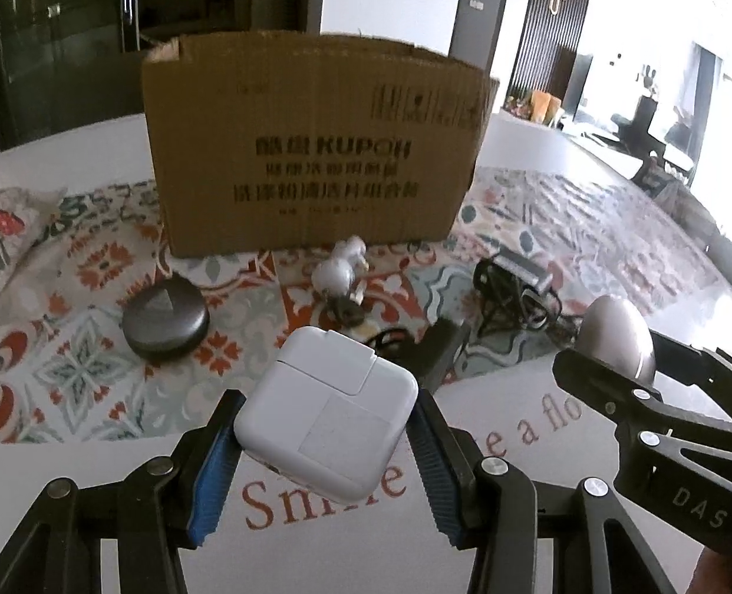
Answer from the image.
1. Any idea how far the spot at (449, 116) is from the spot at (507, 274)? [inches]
4.7
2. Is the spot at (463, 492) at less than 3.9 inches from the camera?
yes
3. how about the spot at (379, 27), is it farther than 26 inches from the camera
yes
